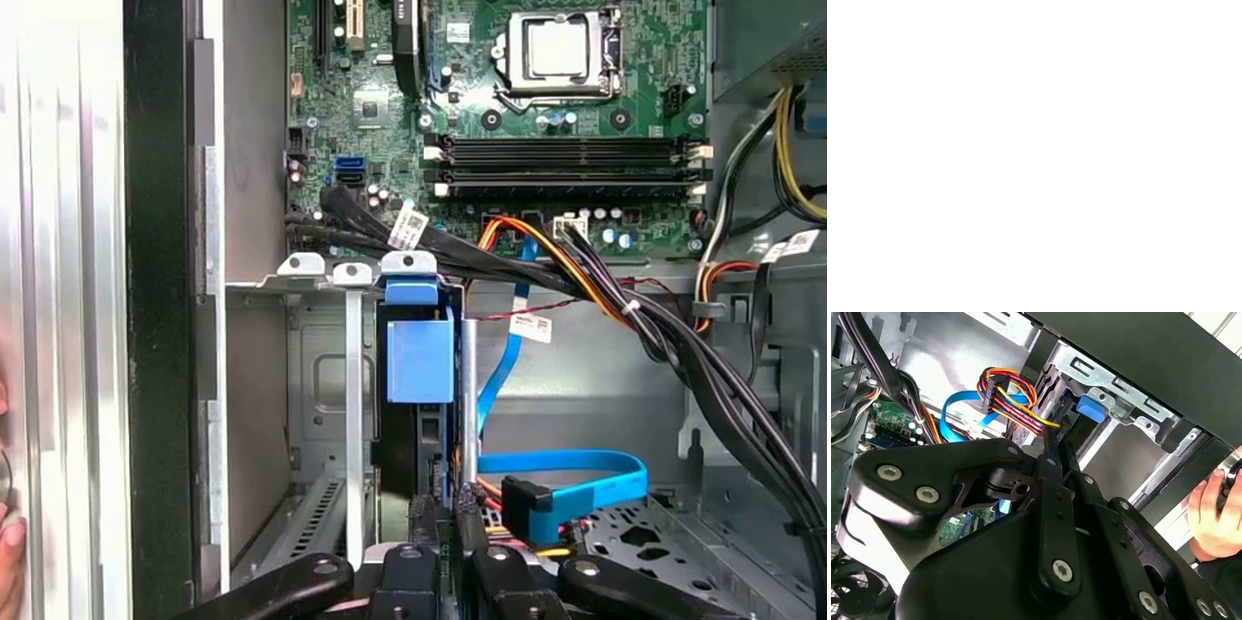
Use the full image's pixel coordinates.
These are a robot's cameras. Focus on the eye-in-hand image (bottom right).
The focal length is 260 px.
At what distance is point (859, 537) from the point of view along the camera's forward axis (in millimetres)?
75

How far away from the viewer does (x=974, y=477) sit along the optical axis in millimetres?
100

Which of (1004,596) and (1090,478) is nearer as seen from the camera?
(1004,596)

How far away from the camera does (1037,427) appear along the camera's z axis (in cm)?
15.9

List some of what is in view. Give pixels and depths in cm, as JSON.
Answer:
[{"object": "blue bracket", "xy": [1091, 408], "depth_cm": 14.3}]

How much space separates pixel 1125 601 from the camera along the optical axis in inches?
2.64

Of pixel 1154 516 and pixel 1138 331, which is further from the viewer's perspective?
pixel 1154 516

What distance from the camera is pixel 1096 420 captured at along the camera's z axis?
0.15m

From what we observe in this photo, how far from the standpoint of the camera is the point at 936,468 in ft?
0.27

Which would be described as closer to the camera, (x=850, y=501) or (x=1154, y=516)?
(x=850, y=501)

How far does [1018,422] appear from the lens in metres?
0.16

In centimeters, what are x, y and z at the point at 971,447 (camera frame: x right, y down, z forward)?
(-2.6, -0.6, 10.2)

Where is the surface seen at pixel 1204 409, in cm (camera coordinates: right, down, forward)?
(9.0, -2.9, 13.4)

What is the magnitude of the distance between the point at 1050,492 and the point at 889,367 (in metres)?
0.15

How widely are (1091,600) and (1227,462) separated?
38.7cm

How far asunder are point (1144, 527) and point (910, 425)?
0.27 metres

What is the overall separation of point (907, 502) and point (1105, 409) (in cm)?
12.0

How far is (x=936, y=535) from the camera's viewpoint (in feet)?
0.24
